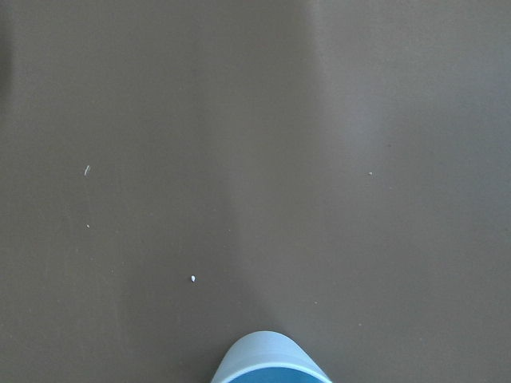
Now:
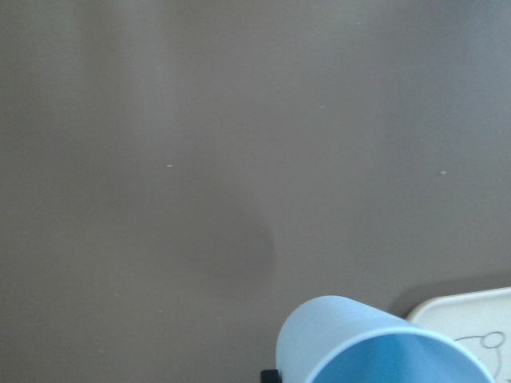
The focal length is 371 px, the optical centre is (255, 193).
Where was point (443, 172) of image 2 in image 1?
out of view
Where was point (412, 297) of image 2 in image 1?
out of view
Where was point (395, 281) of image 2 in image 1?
out of view
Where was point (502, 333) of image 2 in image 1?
out of view
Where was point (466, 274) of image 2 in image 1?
out of view
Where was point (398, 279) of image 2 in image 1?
out of view
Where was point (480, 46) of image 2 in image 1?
out of view
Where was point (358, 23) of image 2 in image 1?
out of view
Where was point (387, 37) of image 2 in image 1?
out of view
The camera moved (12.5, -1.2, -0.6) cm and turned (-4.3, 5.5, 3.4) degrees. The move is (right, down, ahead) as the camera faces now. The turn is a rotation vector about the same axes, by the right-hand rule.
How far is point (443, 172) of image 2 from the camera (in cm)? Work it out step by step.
Same point in image 1: out of view, so can't triangulate
Depth by eye ≈ 28.3 cm
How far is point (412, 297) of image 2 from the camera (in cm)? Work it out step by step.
Same point in image 1: out of view, so can't triangulate
Depth by eye ≈ 27.7 cm
